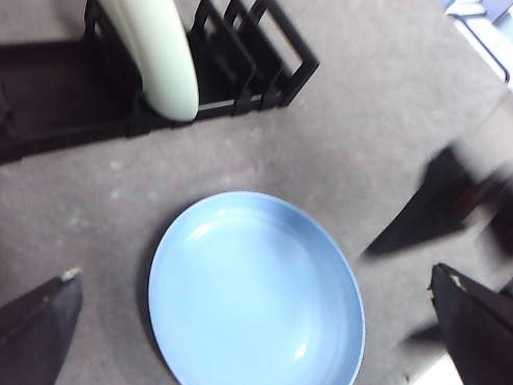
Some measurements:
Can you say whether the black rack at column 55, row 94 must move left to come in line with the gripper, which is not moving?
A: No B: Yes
A: No
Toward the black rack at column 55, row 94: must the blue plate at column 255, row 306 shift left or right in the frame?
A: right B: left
B: left
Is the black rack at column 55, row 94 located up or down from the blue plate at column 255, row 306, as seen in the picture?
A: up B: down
A: up
